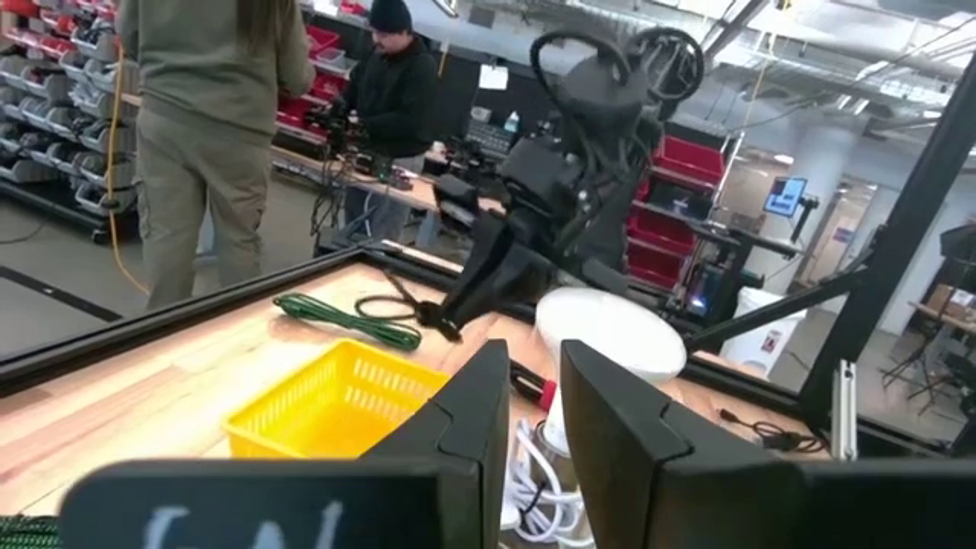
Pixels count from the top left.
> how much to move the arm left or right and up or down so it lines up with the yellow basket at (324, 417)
left: 0.144 metres and down: 0.179 metres
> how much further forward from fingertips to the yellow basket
about 0.231 metres
